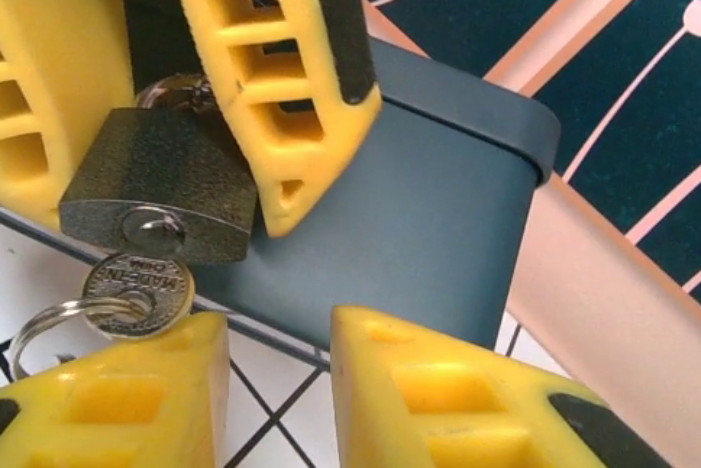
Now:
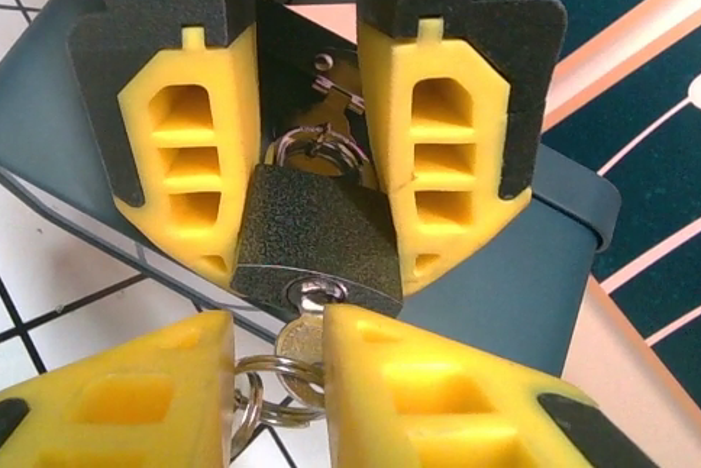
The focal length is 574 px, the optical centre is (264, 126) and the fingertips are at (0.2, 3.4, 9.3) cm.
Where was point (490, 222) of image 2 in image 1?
[345, 134]
